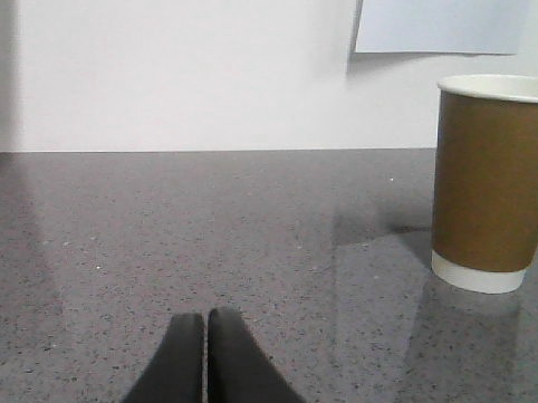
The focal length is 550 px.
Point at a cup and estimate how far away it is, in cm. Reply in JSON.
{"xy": [499, 182], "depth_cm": 33.1}
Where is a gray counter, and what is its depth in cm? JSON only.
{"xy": [137, 245], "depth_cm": 40.6}
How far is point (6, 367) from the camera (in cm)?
27.4
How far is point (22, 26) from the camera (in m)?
0.622
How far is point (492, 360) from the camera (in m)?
0.287
